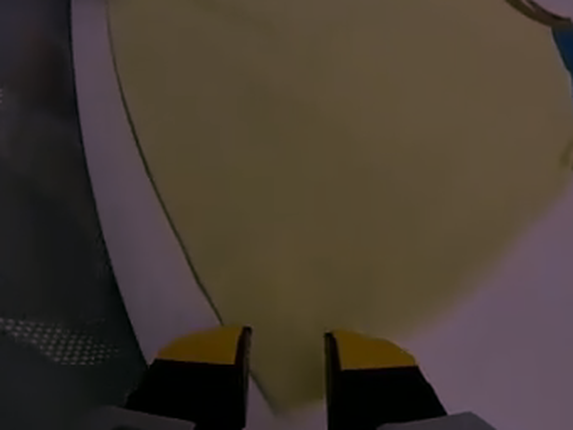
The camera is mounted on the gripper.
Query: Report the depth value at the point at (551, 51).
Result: 242 millimeters
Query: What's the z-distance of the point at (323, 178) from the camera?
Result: 178 millimeters
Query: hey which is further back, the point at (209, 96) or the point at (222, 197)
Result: The point at (209, 96)
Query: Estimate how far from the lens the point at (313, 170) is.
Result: 180 millimeters
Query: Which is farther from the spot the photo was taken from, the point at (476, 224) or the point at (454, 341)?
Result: The point at (476, 224)
